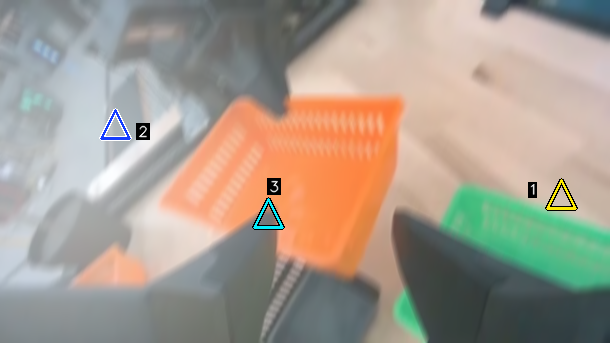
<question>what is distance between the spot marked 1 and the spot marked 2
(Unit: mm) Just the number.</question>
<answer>3489</answer>
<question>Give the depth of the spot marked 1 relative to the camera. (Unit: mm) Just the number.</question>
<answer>251</answer>
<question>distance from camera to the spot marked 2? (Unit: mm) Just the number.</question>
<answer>2999</answer>
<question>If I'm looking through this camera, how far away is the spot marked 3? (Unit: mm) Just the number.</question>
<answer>105</answer>
